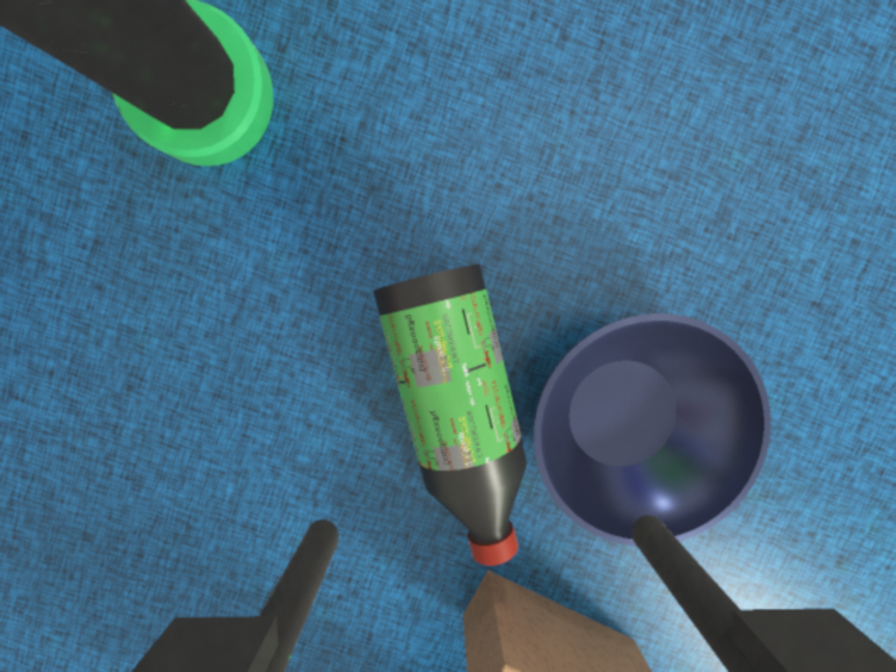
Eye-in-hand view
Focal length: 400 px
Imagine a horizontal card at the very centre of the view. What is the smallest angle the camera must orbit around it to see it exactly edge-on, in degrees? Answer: 84 degrees.
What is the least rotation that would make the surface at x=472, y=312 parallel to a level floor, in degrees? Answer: 38 degrees.
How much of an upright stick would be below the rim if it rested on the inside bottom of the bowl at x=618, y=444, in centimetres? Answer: 3.9cm.
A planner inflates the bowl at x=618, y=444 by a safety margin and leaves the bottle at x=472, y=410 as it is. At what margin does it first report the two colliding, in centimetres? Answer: 0.6cm.
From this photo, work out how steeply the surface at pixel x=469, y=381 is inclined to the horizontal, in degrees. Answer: 17 degrees.
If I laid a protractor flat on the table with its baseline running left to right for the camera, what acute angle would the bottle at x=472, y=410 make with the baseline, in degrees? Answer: 76 degrees.
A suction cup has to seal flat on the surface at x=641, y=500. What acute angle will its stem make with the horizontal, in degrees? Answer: 42 degrees.
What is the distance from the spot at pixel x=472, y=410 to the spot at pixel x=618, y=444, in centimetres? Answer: 12.8cm.
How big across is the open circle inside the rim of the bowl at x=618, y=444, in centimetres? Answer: 13.5cm.
